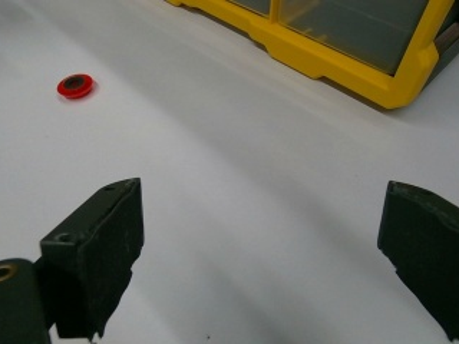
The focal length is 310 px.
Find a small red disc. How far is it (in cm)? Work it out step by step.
Position in the image: (75, 86)
Edge pixels: (58, 86), (92, 86)
Span in the image = 92 - 58 = 34 px
Actual span ≈ 2.9 cm
Distance = focal length * actual span / span in the image = 310 * 2.9 / 34 = 26.4 cm
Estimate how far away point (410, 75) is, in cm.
20.6
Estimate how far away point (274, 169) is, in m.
0.21
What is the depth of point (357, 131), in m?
0.23
